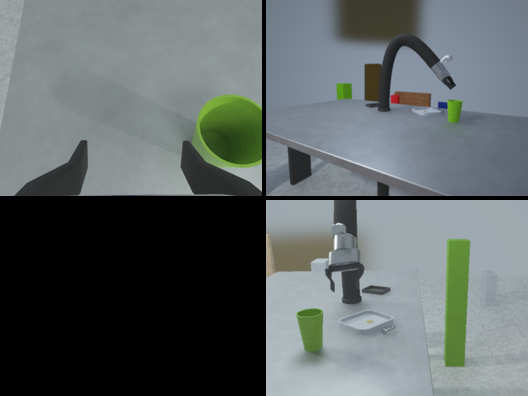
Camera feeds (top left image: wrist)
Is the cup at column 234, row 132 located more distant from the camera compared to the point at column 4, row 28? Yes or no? No.
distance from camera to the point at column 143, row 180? 12.3 inches.
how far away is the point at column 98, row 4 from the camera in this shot 18.8 inches.
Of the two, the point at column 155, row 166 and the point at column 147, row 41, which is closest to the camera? The point at column 155, row 166.
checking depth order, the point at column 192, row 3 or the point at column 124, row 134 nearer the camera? The point at column 124, row 134.
